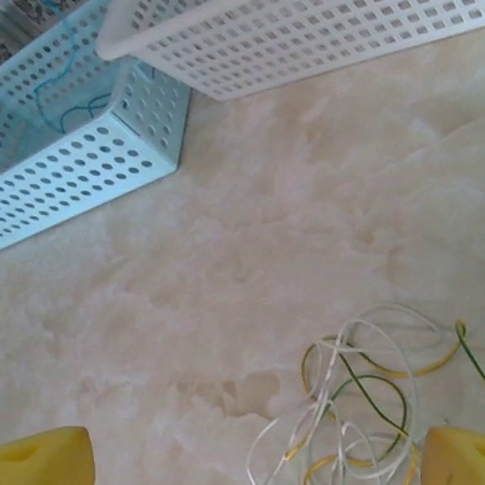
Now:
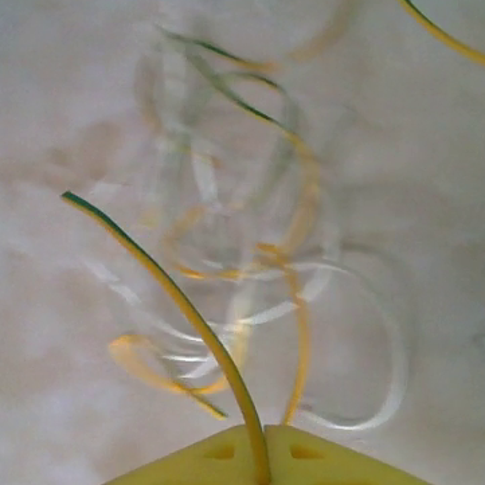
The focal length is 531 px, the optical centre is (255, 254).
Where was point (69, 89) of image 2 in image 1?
[246, 342]
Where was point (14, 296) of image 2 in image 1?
[171, 480]
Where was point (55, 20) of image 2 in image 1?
[245, 293]
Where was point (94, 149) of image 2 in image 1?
[258, 391]
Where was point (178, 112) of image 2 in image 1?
[324, 384]
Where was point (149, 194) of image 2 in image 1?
[294, 435]
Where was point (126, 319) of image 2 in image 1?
out of view
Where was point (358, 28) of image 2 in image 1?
[455, 369]
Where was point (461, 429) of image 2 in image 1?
out of view
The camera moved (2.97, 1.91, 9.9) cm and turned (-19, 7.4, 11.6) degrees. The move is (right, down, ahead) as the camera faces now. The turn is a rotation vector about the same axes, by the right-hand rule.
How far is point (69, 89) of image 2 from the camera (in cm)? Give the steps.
In image 1: (246, 342)
Lens distortion: small
With the camera's turn undone = (246, 342) rotated by (19, -7.4, -11.6) degrees = (177, 172)
Shift in x = 177 - 69 = 108 px
Pixels from centre = 177 - 255 = -78 px
Depth = (focal length * move right - pixels from centre * move ahead) / shift = (531 * 2.97 - (-78) * 9.9) / 108 = (1577.07 - (-772.2)) / 108 = 2349.27 / 108 = 21.8 cm
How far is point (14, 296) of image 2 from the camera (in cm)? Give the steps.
In image 1: (171, 480)
Lens distortion: small
With the camera's turn undone = (171, 480) rotated by (19, -7.4, -11.6) degrees = (137, 313)
Shift in x = 137 - 14 = 123 px
Pixels from centre = 137 - 255 = -118 px
Depth = (focal length * move right - pixels from centre * move ahead) / shift = (531 * 2.97 - (-118) * 9.9) / 123 = (1577.07 - (-1168.2)) / 123 = 2745.27 / 123 = 22.3 cm
